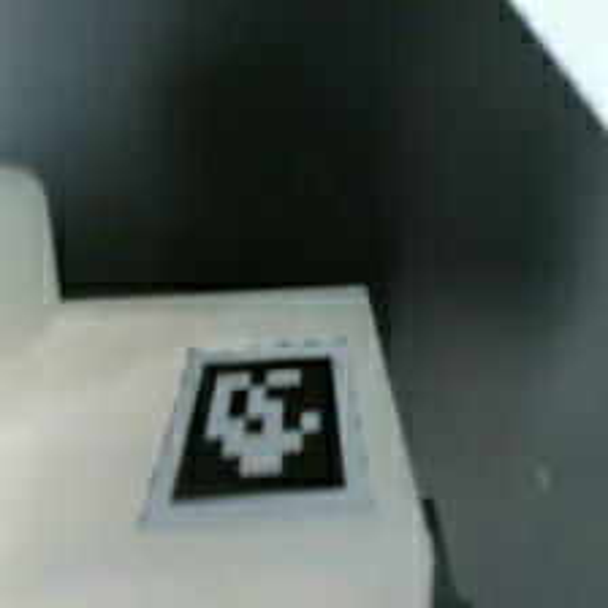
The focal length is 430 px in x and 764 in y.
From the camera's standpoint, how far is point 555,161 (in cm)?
9.5

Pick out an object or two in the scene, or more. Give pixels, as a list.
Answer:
- tag [264,427]
- white panel [109,449]

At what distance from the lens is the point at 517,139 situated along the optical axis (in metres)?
0.094
